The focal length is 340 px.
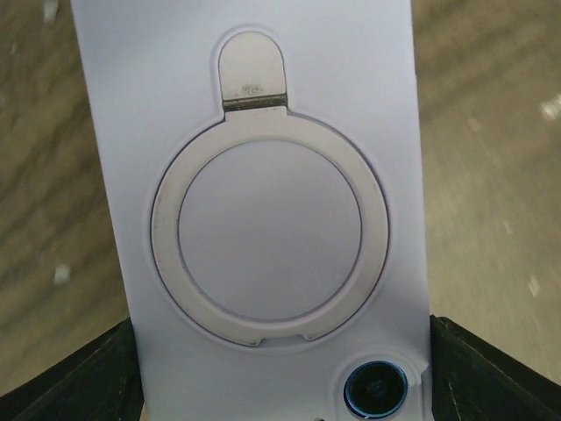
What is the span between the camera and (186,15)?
2.95 inches

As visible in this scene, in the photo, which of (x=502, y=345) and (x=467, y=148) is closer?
(x=467, y=148)

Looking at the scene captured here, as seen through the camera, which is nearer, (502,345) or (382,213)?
(382,213)

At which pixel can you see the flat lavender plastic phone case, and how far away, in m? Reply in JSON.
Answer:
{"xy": [271, 132], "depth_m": 0.078}

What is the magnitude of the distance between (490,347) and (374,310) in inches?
1.02

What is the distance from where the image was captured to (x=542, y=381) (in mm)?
60

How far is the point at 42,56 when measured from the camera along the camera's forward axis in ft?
0.294

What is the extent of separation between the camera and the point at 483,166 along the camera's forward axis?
106 mm

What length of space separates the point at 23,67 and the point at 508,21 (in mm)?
133

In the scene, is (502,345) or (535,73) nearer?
(535,73)

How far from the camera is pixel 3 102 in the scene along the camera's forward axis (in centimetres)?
9.2

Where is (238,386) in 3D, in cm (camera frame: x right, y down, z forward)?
(-1.1, 4.3, 8.5)

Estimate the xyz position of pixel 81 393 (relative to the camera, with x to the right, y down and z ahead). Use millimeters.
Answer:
(-41, 37, 69)

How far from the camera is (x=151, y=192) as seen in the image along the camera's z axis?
0.079 m

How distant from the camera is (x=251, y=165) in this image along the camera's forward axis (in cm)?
7.9

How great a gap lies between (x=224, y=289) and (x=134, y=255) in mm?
23

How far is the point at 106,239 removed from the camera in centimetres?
10.3
